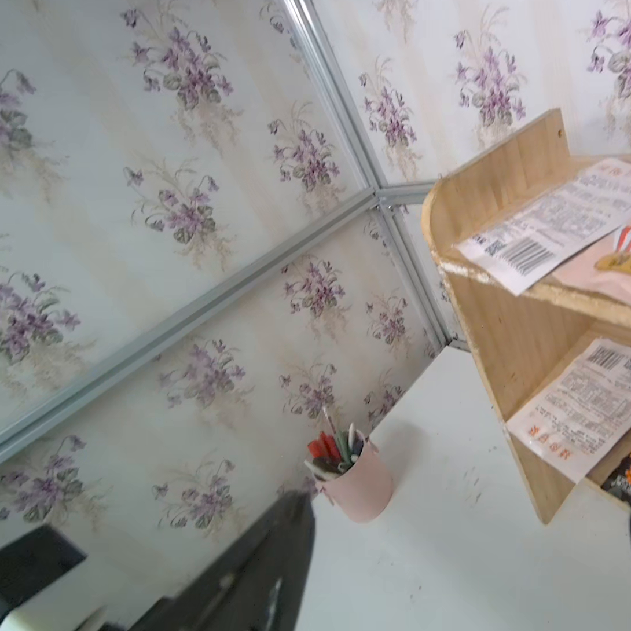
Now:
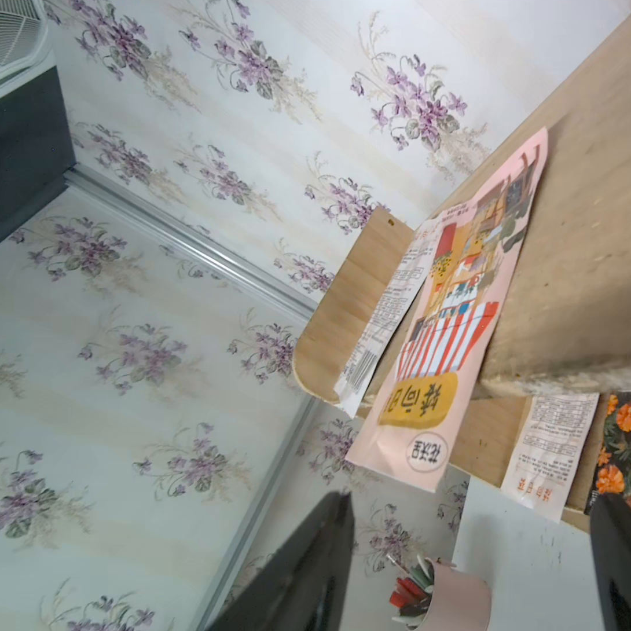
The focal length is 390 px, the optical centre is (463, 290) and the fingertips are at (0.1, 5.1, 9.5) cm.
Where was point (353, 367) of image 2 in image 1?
[503, 245]
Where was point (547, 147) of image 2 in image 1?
out of view
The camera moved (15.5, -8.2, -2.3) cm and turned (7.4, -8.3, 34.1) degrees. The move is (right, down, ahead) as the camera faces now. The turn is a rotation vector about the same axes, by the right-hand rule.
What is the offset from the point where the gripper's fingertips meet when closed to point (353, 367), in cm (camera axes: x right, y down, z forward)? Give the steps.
In image 1: (503, 245)
Lens distortion: small
Corrected for the turn = (503, 245) rotated by (-7.4, 8.3, -34.1) degrees = (539, 261)
Parallax in x = 539 - 353 = 186 px
Pixels from centre = 539 - 463 = 76 px
Depth = (focal length × move right - pixels from centre × move ahead) / parallax = (390 × 15.5 - 76 × (-2.3)) / 186 = (6045 - (-174.8)) / 186 = 6219.8 / 186 = 33.4 cm
Right of the camera ≈ -9.4 cm
Down from the camera ≈ 6.1 cm
Offset = (right, down, depth) - fingertips = (-9.4, 6.1, 33.4) - (0.1, 5.1, 9.5) = (-9.5, 1.0, 23.9) cm
Between the fingers? no
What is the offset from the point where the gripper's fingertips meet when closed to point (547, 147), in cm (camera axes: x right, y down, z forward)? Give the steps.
In image 1: out of view, so can't triangulate
Depth by eye ≈ 21.5 cm
Right of the camera ≈ 4.6 cm
Down from the camera ≈ -7.3 cm
Offset = (right, down, depth) - fingertips = (4.6, -7.3, 21.5) - (0.1, 5.1, 9.5) = (4.5, -12.4, 12.0) cm
Between the fingers? no
